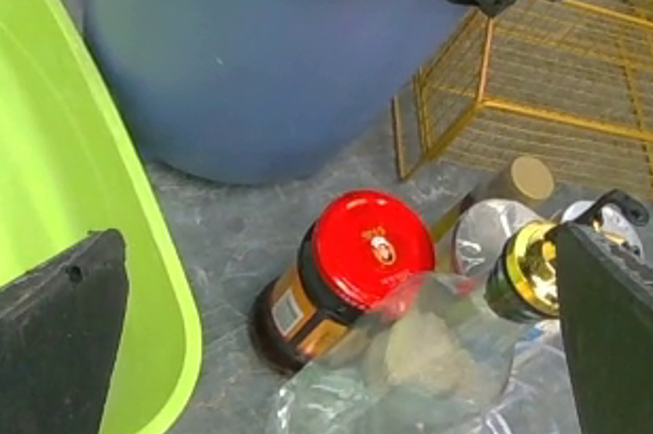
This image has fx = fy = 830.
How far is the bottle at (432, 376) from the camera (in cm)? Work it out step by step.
Physical span ≈ 6.1 cm
Endpoints: (390, 298), (459, 424)
Apparent span = √((459 − 390)² + (424 − 298)²) = 144 px
Depth = focal length × physical span ÷ apparent span = 830 × 6.1 ÷ 144 = 35.2 cm
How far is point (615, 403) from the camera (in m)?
0.115
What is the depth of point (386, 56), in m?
0.430
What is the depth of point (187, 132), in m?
0.492
